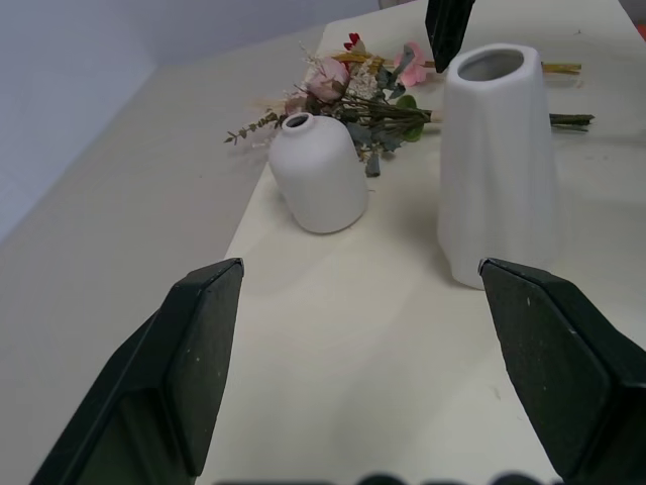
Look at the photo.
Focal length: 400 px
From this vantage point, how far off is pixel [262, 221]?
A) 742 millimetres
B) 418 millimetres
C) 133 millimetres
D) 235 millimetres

B)

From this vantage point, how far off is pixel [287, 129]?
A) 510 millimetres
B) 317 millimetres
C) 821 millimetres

B)

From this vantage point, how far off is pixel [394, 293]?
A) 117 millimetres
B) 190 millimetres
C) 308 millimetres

C)

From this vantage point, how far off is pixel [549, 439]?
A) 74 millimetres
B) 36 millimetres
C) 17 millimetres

A)

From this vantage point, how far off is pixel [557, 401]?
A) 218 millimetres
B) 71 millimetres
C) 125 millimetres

B)

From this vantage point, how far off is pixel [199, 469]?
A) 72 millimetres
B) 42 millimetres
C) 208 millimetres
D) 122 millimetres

A)

